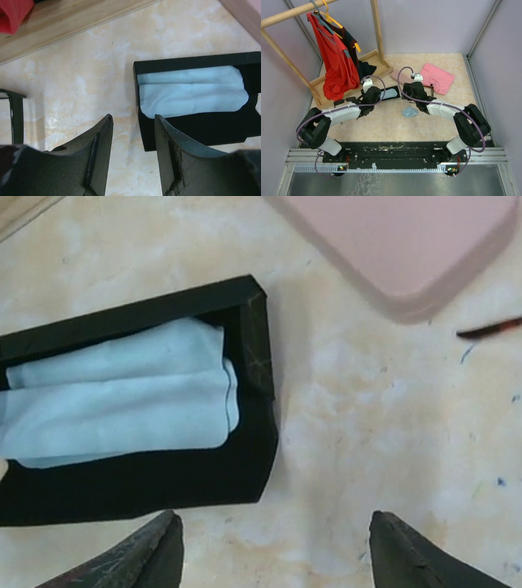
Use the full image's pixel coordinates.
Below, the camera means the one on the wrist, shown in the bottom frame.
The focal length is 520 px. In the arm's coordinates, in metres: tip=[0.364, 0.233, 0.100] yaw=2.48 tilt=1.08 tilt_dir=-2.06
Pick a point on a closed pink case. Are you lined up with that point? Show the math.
Closed pink case: pixel (379, 203)
Where the gripper would land if lowered straight down: (341, 530)
Gap right in the picture ≈ 0.026 m
Gap up in the picture ≈ 0.131 m
Picture right, in the arm's axes = (cos(yaw), sin(yaw)) = (cos(2.48), sin(2.48)) = (-0.789, 0.614)
Picture up, in the arm's axes = (-sin(yaw), cos(yaw)) = (-0.614, -0.789)
Move = gap right × picture right + gap up × picture up = 0.026 × (-0.789, 0.614) + 0.131 × (-0.614, -0.789) = (-0.101, -0.087) m
New position = tip + move = (0.364, 0.233) + (-0.101, -0.087) = (0.263, 0.146) m
Distance to move = √((-0.101)² + (-0.087)²) = 0.133 m
Lined up (within 0.02 m)? 0.133 ≥ 0.02, so no
